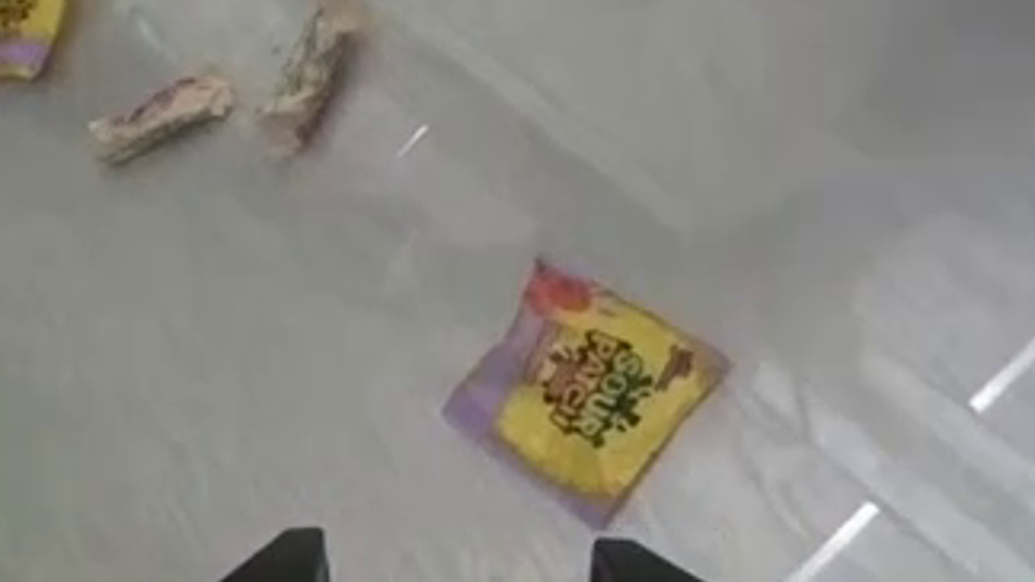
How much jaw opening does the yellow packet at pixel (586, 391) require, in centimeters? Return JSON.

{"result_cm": 7.7}

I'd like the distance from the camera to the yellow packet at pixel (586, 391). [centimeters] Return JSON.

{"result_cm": 37.7}

